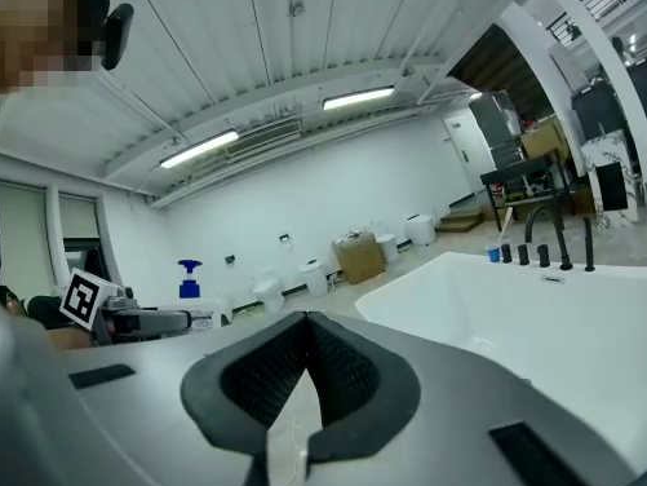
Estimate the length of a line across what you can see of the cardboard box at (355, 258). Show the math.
Actual span: about 64.1 cm
Edges: (340, 264), (379, 249)
Apparent span = sqrt((379 - 340)^2 + (264 - 249)^2) = 42 px
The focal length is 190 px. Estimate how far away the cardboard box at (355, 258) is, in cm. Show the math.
Distance from the camera = focal length * actual span / apparent span = 190 * 64.1 / 42 = 290.0 cm
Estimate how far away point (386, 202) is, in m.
3.74
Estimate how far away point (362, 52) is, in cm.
204.7
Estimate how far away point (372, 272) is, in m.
2.86
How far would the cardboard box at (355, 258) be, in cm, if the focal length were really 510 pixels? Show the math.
Distance from the camera = focal length * actual span / apparent span = 510 * 64.1 / 42 = 778.4 cm
